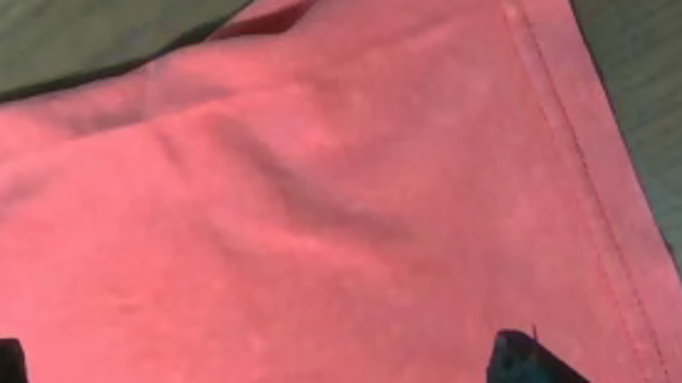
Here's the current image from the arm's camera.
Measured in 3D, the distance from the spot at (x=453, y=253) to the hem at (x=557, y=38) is 7.1 centimetres.
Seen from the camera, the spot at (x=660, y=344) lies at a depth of 24.1 centimetres.
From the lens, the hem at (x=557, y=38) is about 23.3 centimetres away.
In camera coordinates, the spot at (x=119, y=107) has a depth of 27.3 centimetres.
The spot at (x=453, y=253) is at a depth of 25.2 centimetres.
